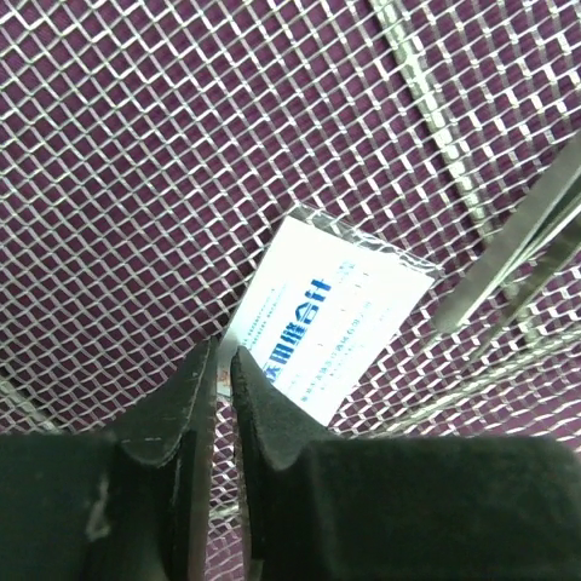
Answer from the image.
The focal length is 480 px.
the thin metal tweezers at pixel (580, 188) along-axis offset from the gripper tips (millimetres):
20
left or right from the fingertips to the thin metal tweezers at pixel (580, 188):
right
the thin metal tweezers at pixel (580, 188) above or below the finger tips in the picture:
above
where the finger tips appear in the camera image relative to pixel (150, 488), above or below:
above
